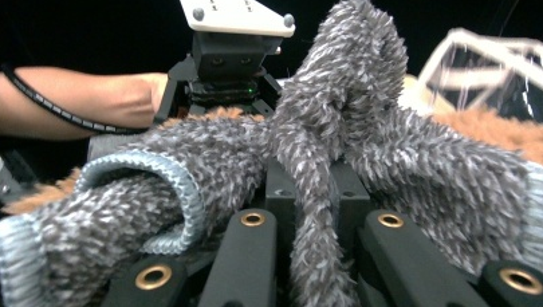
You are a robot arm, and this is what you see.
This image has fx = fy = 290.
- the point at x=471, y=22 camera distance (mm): 1374
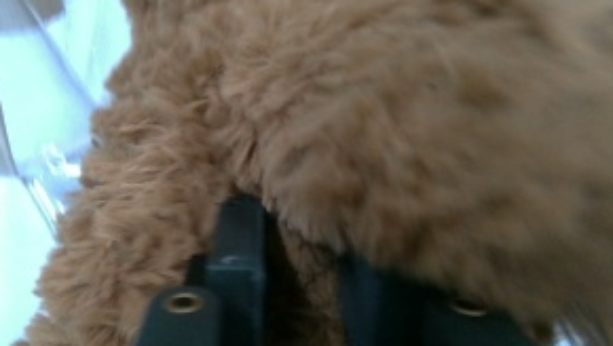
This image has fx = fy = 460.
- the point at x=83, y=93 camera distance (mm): 273
